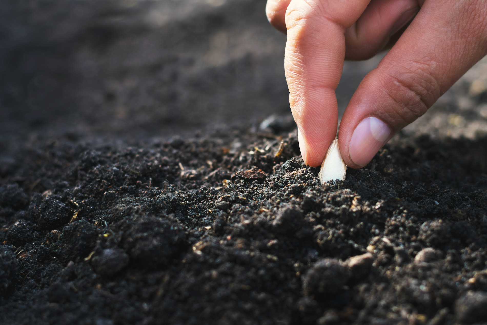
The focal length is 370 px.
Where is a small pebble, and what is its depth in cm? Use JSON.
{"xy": [110, 261], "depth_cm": 9.4}
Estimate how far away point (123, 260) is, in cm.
9.5
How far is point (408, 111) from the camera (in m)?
0.12
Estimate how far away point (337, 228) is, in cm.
9.9
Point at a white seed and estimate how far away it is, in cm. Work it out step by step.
Pixel: (332, 164)
Endpoints: (330, 180), (337, 139)
Apparent size = sqrt((337 - 330)**2 + (180 - 139)**2) = 42 px
True size ~ 1.3 cm
Depth = focal length * true size / apparent size = 370 * 1.3 / 42 = 11.5 cm
